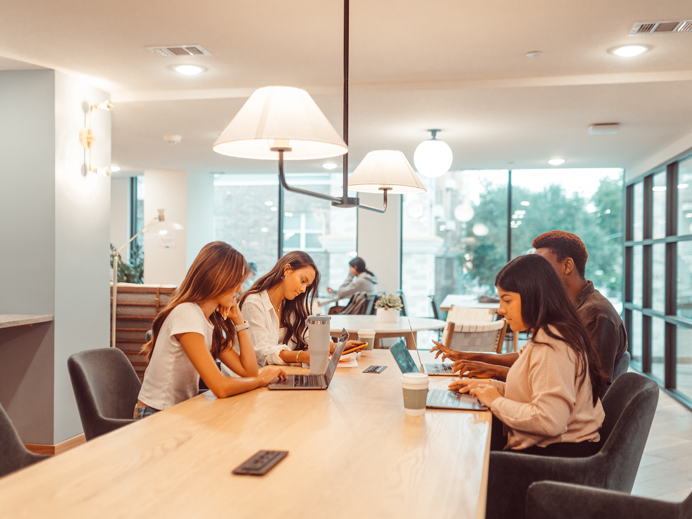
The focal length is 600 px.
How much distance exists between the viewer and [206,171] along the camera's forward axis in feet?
26.0

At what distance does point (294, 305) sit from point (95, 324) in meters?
1.87

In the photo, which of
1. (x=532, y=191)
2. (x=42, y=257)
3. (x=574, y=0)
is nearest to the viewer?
(x=574, y=0)

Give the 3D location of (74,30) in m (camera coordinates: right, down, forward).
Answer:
(-1.39, -1.17, 3.05)

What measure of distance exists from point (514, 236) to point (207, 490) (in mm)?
6985

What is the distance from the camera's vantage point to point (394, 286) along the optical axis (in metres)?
7.87

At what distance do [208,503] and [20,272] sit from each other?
320cm

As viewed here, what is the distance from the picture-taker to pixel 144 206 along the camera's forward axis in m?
7.89

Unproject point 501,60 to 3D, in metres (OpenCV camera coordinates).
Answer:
(0.90, -1.15, 3.44)

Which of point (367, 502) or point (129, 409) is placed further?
point (129, 409)

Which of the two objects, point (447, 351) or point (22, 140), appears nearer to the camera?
point (447, 351)

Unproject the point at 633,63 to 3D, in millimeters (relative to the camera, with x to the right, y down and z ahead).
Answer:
(1660, -1133, 3443)

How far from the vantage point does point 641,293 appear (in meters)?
6.53

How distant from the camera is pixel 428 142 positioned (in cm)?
467

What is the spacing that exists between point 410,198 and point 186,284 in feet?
20.0

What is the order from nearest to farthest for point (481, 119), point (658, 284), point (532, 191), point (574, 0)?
point (574, 0)
point (481, 119)
point (658, 284)
point (532, 191)

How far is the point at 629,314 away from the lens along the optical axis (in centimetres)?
703

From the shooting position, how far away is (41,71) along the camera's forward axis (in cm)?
369

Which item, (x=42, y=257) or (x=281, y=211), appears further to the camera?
(x=281, y=211)

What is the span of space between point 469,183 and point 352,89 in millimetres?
4088

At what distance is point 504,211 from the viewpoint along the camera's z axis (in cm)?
766

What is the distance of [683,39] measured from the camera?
3.05 metres

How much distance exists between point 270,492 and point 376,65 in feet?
9.67
